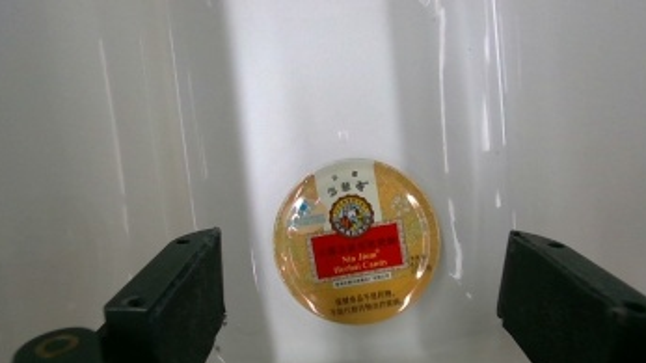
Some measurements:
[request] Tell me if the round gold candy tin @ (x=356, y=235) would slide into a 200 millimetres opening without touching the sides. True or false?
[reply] True
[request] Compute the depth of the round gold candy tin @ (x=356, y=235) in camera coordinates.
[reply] 17.1 centimetres
